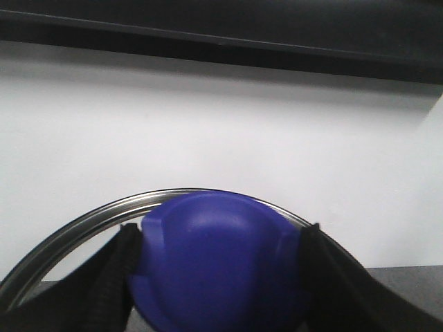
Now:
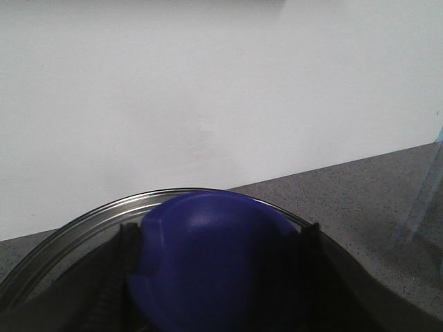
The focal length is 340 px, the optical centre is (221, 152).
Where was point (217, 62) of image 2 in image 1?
[358, 161]
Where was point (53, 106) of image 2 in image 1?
[232, 181]
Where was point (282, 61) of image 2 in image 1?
[415, 165]
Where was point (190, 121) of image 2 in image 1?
[326, 204]
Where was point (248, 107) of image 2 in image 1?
[378, 200]
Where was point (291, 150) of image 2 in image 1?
[411, 243]
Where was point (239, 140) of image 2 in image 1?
[365, 227]
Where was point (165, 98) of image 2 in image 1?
[311, 184]
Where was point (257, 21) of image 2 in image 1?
[399, 132]
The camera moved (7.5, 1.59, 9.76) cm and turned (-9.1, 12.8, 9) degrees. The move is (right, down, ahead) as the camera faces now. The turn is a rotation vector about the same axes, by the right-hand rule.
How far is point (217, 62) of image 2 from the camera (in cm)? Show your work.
Match in image 1: (358, 161)
Lens distortion: small
With the camera's turn undone = (358, 161) rotated by (9.1, -12.8, -9) degrees = (273, 93)
Shift in x = 273 - 217 = 56 px
Pixels from centre = 273 - 221 = 52 px
Depth = (focal length * move right - pixels from centre * move ahead) / shift = (340 * 7.5 - 52 * 9.76) / 56 = (2550 - 507.52) / 56 = 2042.48 / 56 = 36.5 cm
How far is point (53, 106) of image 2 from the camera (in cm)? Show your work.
Match in image 1: (232, 181)
Lens distortion: small
With the camera's turn undone = (232, 181) rotated by (9.1, -12.8, -9) degrees = (156, 131)
Shift in x = 156 - 53 = 103 px
Pixels from centre = 156 - 221 = -65 px
Depth = (focal length * move right - pixels from centre * move ahead) / shift = (340 * 7.5 - (-65) * 9.76) / 103 = (2550 - (-634.4)) / 103 = 3184.4 / 103 = 30.9 cm
